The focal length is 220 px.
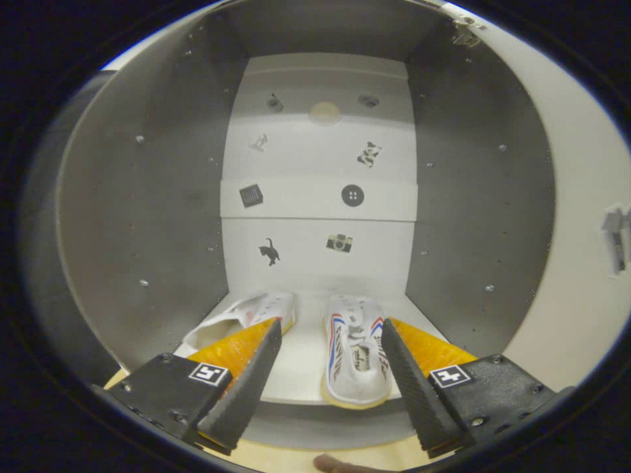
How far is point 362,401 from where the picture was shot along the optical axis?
0.437 ft

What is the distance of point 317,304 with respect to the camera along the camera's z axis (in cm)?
36.0

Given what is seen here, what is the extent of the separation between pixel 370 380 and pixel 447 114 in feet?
1.29

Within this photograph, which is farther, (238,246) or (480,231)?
(238,246)

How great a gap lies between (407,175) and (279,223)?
0.822 feet

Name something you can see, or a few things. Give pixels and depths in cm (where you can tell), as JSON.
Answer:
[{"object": "white cabinet door", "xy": [580, 217]}, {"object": "white back panel", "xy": [317, 157], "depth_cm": 35.4}, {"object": "pale wooden floor", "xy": [291, 460]}, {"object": "open grey-walled shoe cabinet", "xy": [140, 217]}]

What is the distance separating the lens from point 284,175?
0.36 m

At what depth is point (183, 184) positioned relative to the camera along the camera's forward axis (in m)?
0.24

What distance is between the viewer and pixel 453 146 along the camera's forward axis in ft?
0.73

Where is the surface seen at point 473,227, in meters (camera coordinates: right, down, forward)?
(0.181, -0.014, 0.200)

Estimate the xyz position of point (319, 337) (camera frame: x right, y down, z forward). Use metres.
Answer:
(0.003, 0.155, 0.258)

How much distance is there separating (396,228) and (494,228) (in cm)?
20.7

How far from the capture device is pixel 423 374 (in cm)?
6.6

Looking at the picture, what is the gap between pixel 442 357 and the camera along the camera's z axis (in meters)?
0.08

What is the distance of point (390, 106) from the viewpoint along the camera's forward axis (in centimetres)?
32.8

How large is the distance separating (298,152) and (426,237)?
27.4 cm

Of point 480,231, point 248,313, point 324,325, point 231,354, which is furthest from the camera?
point 324,325

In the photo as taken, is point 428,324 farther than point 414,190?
No
